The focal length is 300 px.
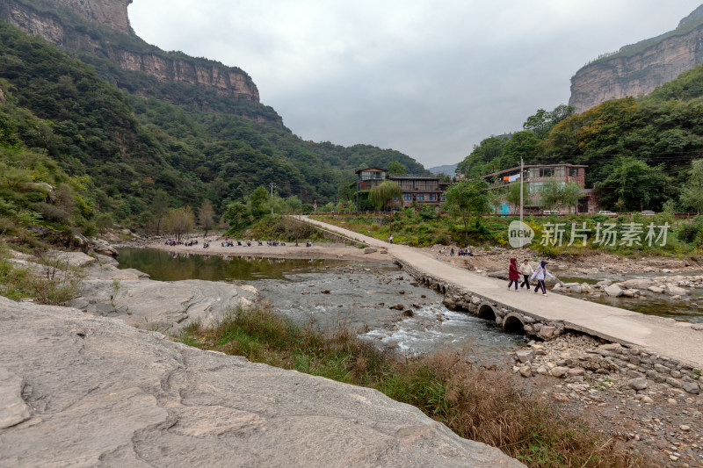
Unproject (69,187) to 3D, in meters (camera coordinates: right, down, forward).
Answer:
(-23.33, -3.86, 25.12)

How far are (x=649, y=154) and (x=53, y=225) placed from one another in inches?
2717

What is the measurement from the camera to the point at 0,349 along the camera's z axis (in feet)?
9.44

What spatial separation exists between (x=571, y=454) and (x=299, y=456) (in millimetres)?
3228

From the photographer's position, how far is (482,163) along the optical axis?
255ft

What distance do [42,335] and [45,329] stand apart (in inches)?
9.0

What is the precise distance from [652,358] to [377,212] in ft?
141

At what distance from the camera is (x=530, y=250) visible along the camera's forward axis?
27766 mm

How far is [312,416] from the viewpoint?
2500 mm

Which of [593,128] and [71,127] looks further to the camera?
[71,127]

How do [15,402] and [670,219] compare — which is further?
[670,219]

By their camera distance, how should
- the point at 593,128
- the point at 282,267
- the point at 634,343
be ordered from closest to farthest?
the point at 634,343 < the point at 282,267 < the point at 593,128

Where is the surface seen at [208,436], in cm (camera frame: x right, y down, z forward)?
(-96, 136, 203)

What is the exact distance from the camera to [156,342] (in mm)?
3934

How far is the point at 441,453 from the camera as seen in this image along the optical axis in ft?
7.29

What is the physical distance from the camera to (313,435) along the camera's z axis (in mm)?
2203

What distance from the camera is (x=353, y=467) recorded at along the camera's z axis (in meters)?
1.92

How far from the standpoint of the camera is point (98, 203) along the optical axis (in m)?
54.8

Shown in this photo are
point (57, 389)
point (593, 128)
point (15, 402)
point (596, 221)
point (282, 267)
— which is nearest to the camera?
point (15, 402)

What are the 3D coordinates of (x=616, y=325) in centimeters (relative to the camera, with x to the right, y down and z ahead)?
(699, 241, 800)

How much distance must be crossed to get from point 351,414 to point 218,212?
84.6 metres

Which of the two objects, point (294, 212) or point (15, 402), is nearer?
point (15, 402)

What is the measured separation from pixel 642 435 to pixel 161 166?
93.9m
